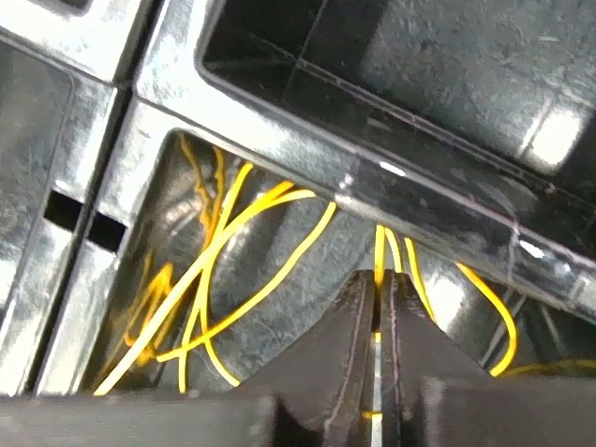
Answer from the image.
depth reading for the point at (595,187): 16.5 cm.
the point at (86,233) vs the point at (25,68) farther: The point at (25,68).
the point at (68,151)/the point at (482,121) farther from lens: The point at (482,121).
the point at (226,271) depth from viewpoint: 20.4 cm.
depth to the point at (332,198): 10.5 cm.
